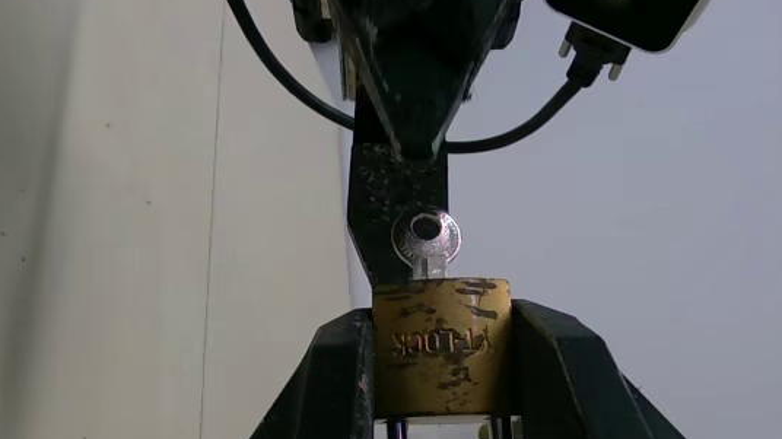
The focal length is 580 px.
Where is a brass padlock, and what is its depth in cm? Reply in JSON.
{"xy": [442, 328], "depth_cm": 9.4}
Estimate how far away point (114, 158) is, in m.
0.303
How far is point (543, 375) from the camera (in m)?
0.080
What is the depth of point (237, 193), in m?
0.435
